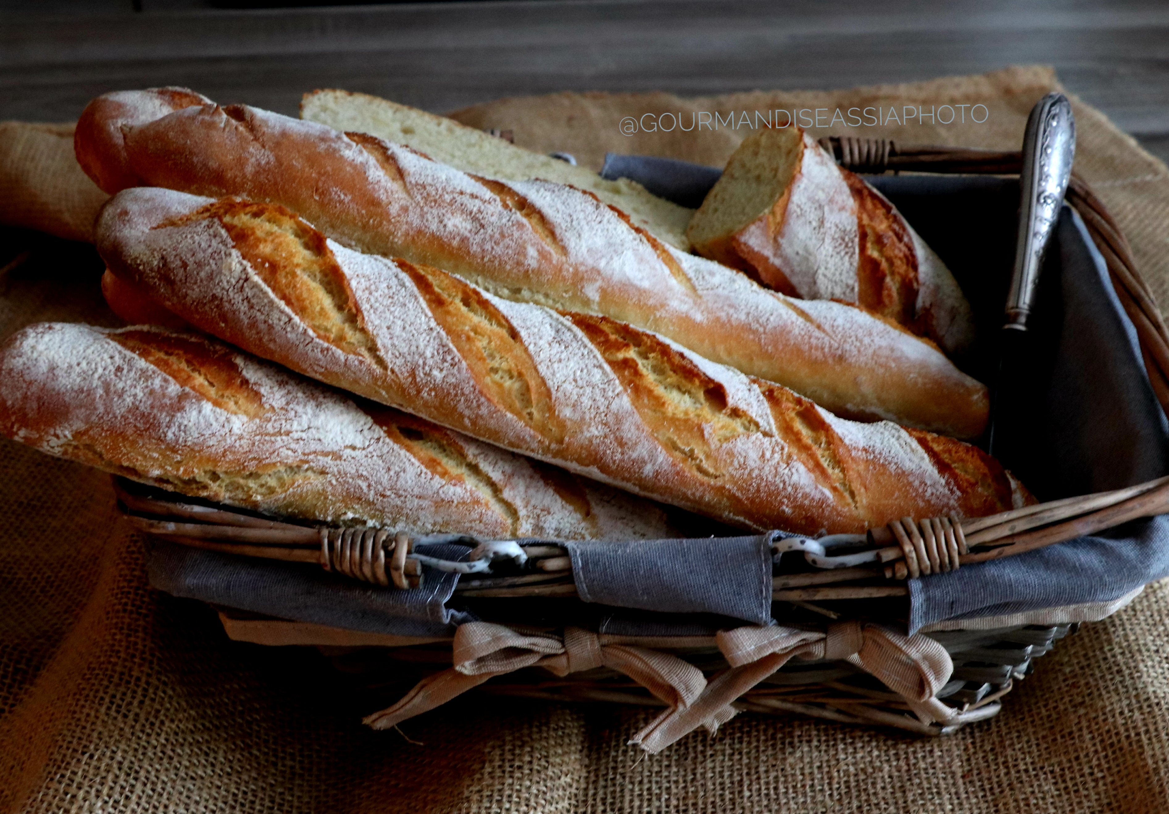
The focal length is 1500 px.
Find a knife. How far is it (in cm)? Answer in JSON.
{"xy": [1032, 248], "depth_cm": 69.4}
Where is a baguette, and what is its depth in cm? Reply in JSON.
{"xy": [532, 377], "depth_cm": 59.0}
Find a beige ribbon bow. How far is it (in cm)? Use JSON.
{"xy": [550, 655], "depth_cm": 56.2}
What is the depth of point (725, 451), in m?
0.59
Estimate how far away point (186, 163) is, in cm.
63.6
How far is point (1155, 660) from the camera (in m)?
0.63
